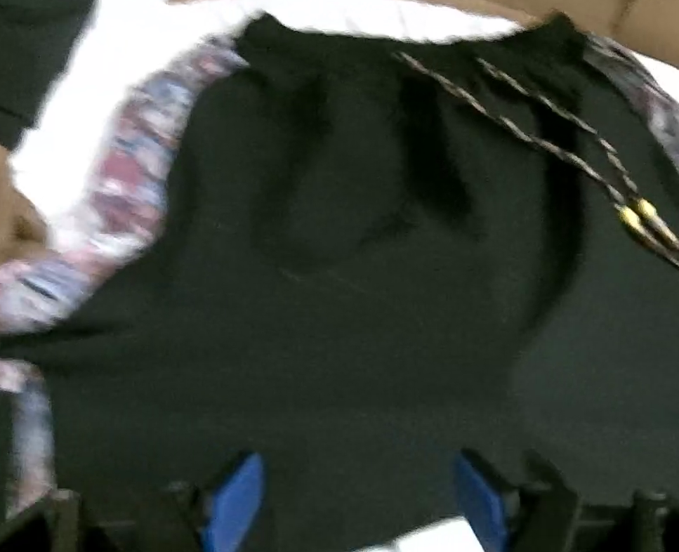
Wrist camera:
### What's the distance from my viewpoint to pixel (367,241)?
About 30.0 cm.

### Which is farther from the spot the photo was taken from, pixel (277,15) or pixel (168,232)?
Pixel (277,15).

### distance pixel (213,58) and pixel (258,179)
About 11.6 cm.

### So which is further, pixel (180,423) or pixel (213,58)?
Pixel (213,58).

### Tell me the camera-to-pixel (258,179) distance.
About 31.0 cm.

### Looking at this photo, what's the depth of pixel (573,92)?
About 36.4 cm.

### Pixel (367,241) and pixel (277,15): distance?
About 25.8 cm.

